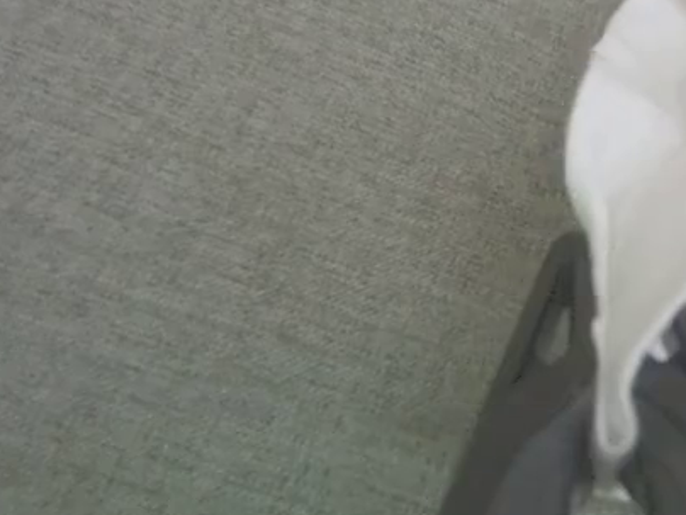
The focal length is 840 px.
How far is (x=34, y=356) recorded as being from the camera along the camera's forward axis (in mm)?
142

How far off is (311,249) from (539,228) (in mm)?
41

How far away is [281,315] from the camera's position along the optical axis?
0.479 ft

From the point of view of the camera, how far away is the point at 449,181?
0.16 meters

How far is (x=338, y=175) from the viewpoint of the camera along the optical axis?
15.6 cm

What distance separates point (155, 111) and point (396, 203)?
1.78 inches

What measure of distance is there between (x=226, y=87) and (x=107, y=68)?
0.02 m

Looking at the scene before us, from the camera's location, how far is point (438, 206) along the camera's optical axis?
0.508 feet

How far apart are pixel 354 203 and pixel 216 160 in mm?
25

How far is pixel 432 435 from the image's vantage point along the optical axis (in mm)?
139

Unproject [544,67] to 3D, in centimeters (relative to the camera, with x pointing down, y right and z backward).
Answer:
(-4.0, 4.1, -16.9)

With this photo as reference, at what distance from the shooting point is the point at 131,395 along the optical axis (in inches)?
5.54

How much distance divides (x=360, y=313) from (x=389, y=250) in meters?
0.01

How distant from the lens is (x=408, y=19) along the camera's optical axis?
17.1cm

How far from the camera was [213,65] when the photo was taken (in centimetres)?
16.4

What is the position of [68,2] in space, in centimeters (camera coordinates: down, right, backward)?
(-4.7, -4.9, -16.8)

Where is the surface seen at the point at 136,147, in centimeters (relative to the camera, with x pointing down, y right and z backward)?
(-2.0, -3.4, -15.7)
